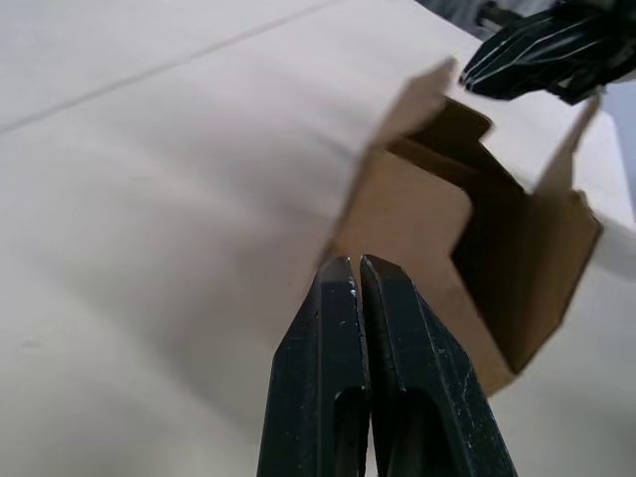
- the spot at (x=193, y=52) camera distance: 11in
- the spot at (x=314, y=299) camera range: 3in
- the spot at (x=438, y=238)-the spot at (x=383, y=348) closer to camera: the spot at (x=383, y=348)
